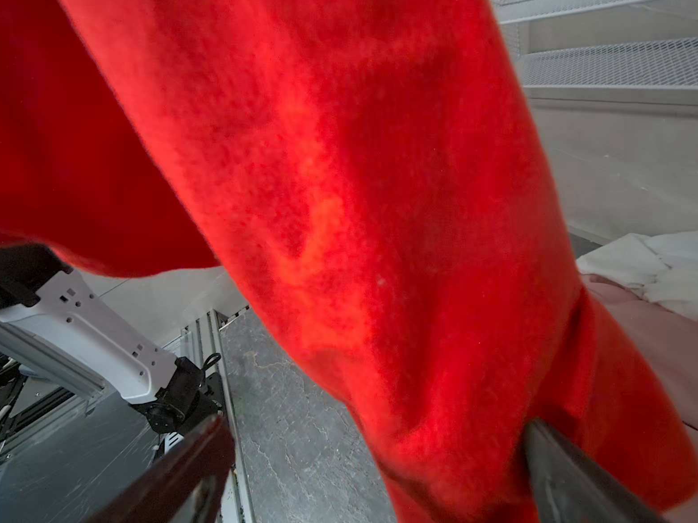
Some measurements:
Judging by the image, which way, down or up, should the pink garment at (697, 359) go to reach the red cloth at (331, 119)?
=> up
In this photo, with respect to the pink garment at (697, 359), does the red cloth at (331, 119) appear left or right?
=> left
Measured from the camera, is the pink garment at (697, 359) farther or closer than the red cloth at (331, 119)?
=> farther
